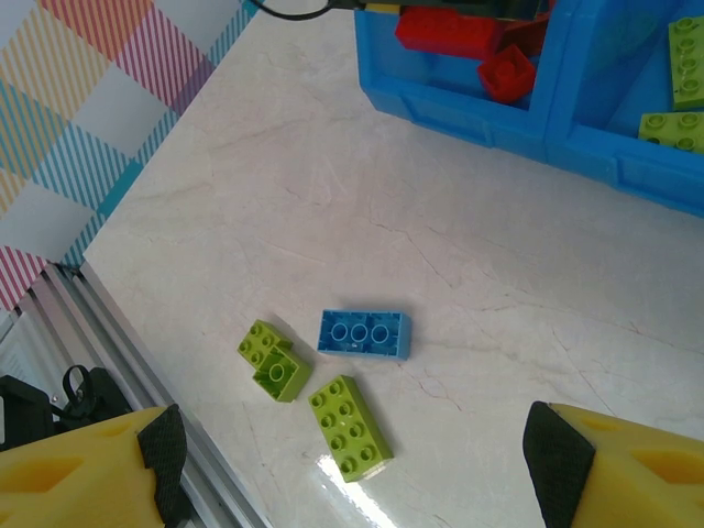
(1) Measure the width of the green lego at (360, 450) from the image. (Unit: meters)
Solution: 0.036 m
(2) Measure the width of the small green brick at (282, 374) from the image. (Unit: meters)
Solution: 0.037 m
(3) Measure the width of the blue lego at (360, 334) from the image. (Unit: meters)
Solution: 0.031 m
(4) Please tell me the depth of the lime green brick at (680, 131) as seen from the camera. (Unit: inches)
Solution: 10.0 in
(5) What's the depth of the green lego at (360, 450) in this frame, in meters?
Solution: 0.278 m
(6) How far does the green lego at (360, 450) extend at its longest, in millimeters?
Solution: 63 mm
